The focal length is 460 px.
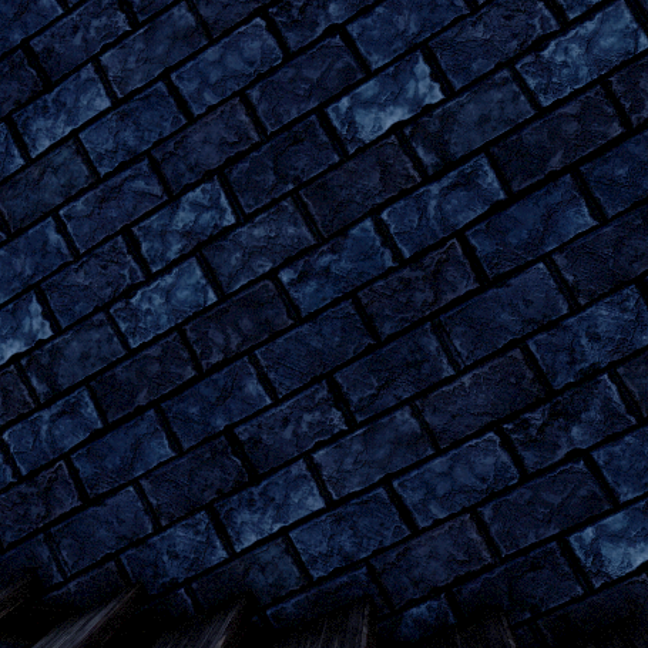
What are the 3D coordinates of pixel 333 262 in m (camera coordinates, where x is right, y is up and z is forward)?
(0.04, 0.19, 1.44)

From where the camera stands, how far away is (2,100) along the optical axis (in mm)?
1635

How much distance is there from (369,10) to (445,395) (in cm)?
122

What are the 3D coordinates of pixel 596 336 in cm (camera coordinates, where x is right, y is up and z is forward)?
(80, -4, 131)

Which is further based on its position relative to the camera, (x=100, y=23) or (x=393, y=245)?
(x=100, y=23)

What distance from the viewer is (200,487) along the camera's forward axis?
1518 mm

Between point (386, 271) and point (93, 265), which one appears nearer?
point (386, 271)

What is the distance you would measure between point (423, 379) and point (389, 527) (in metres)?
0.48

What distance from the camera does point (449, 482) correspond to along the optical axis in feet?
4.53

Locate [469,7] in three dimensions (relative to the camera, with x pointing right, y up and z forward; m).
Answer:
(0.44, 0.96, 1.37)

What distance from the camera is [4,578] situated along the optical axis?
1641 millimetres

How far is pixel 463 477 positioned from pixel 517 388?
32 centimetres

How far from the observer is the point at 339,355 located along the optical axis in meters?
1.44

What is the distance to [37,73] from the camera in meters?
1.61

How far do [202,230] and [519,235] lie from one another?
1.00m

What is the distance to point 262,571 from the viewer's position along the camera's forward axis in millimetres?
1483

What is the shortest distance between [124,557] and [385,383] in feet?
3.48

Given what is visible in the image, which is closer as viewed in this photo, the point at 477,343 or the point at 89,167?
the point at 477,343

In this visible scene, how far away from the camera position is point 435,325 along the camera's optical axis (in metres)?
1.39

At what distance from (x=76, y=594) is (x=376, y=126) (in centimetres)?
185

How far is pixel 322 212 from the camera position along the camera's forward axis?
144cm
